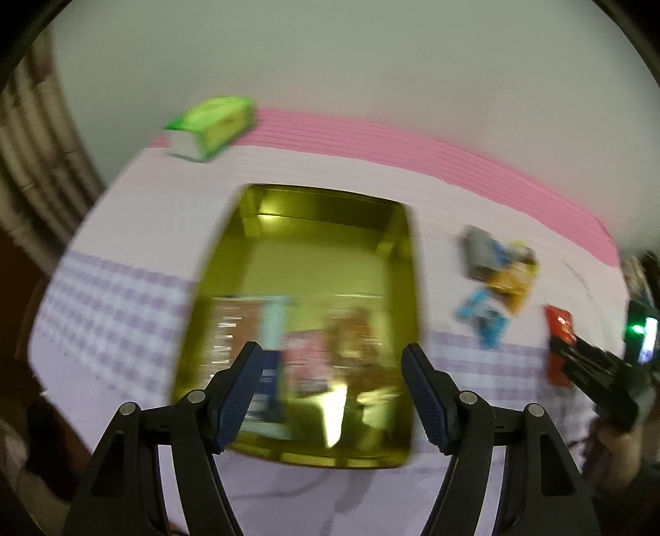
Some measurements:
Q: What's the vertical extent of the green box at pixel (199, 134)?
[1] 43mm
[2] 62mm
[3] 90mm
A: 2
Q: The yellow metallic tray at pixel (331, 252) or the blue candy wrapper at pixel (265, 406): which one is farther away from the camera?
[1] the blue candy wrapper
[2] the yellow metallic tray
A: 2
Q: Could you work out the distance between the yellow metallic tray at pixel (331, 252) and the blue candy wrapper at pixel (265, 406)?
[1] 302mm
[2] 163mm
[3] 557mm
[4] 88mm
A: 2
